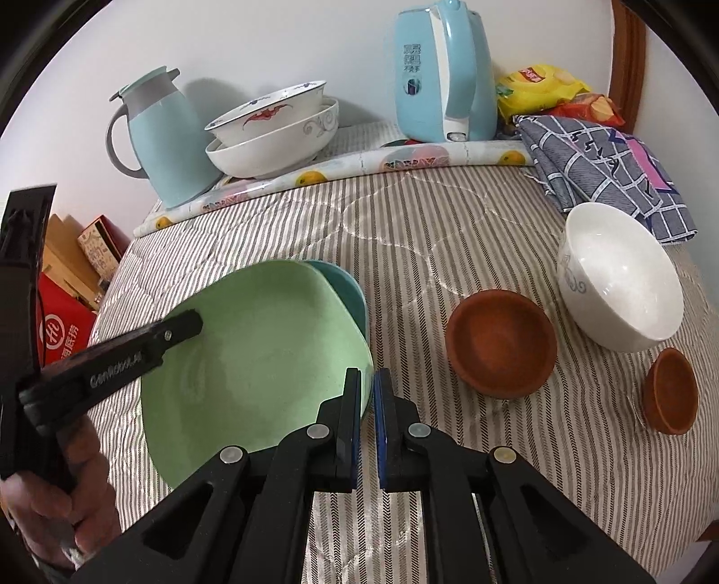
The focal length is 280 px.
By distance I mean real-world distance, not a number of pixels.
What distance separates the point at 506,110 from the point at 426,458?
1.423 ft

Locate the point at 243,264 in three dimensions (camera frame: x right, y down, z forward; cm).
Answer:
(-12.2, -4.2, 25.7)

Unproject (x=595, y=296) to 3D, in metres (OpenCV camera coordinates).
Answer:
(0.135, -0.006, 0.120)

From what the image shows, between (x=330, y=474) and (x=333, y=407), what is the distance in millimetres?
30

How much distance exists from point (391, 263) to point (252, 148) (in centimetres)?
20.7

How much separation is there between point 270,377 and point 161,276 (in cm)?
25.1

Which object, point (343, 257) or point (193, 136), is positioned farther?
point (193, 136)

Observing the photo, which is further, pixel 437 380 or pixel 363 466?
pixel 437 380

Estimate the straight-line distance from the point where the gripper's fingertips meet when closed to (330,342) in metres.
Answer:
0.03

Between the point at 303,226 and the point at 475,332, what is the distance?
19.4 centimetres

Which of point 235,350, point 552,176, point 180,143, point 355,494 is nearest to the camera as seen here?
point 355,494

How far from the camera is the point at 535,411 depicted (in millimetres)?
145

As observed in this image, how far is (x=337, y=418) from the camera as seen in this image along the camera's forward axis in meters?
0.08

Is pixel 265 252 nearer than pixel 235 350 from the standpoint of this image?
No

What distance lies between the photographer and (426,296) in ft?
0.67

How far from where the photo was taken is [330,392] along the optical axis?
0.468ft

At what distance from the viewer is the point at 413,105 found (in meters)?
0.28

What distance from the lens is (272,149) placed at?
0.26 metres

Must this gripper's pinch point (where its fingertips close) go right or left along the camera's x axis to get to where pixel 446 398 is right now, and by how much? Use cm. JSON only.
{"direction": "right", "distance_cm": 5.0}

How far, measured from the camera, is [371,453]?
152mm

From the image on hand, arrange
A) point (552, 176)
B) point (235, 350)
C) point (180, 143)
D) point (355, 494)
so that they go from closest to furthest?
point (355, 494), point (235, 350), point (552, 176), point (180, 143)

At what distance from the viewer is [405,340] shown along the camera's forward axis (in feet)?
0.62

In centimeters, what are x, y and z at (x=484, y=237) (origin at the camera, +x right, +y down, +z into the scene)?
(10.7, -6.2, 22.7)

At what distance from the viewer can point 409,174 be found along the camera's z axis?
11.64 inches

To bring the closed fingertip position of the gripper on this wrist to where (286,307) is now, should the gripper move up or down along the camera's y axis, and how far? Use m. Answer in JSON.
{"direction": "up", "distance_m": 0.036}

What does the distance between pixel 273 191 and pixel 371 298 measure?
0.674ft

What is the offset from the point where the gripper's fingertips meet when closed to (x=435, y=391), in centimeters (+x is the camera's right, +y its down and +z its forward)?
(4.4, 1.8, 3.8)
